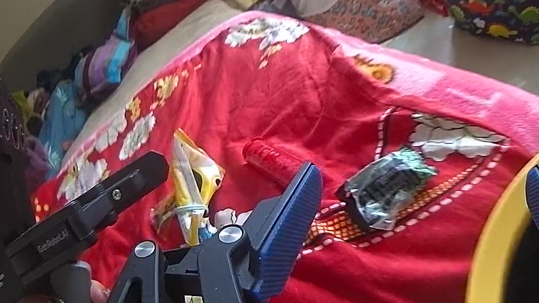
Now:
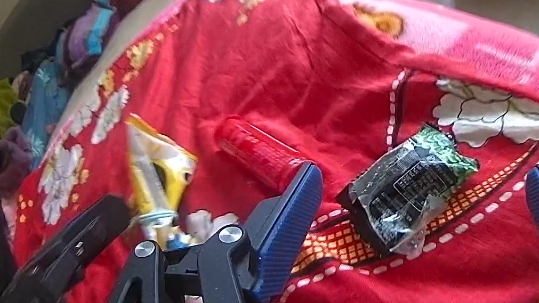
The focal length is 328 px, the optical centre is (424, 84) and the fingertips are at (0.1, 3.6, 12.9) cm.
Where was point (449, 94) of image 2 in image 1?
[421, 124]
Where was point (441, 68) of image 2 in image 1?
[417, 106]
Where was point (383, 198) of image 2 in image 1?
[368, 191]
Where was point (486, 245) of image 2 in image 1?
[441, 227]
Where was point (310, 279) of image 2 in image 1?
[312, 249]
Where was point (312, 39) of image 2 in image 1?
[322, 83]
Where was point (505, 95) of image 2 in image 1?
[461, 124]
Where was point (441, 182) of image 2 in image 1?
[409, 182]
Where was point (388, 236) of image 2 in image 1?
[370, 217]
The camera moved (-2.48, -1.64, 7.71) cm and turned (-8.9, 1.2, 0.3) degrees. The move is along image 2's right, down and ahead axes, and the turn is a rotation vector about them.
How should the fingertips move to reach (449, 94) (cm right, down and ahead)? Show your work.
Same point in image 1: (421, 124)
Lens distortion: small
With the camera's turn undone = (421, 124) rotated by (8.9, -1.2, -0.3) degrees = (414, 73)
Parallax in x = 414 - 449 = -35 px
Pixels from centre = 414 - 424 = -10 px
Depth = (focal length * move right - pixels from centre * move ahead) / parallax = (328 * (-2.48) - (-10) * 7.71) / (-35) = (-813.44 - (-77.1)) / (-35) = -736.34 / (-35) = 21.0 cm
Right of the camera = (x - centre x) * depth / focal length = (449 - 424) * 21.0 / 328 = 1.6 cm
Down from the camera = (y - centre y) * depth / focal length = (94 - 84) * 21.0 / 328 = 0.6 cm
Offset = (right, down, depth) - fingertips = (1.6, 0.6, 21.0) - (0.1, 3.6, 12.9) = (1.5, -3.0, 8.1) cm
If I closed now, would that point be between the fingertips? no
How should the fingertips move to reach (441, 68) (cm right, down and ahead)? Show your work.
Same point in image 1: (417, 106)
Lens distortion: small
With the camera's turn undone = (417, 106) rotated by (8.9, -1.2, -0.3) degrees = (410, 55)
Parallax in x = 410 - 441 = -31 px
Pixels from centre = 410 - 424 = -14 px
Depth = (focal length * move right - pixels from centre * move ahead) / parallax = (328 * (-2.48) - (-14) * 7.71) / (-31) = (-813.44 - (-107.94)) / (-31) = -705.5 / (-31) = 22.8 cm
Right of the camera = (x - centre x) * depth / focal length = (441 - 424) * 22.8 / 328 = 1.2 cm
Down from the camera = (y - centre y) * depth / focal length = (68 - 84) * 22.8 / 328 = -1.1 cm
Offset = (right, down, depth) - fingertips = (1.2, -1.1, 22.8) - (0.1, 3.6, 12.9) = (1.1, -4.7, 9.9) cm
If I closed now, would that point be between the fingertips? no
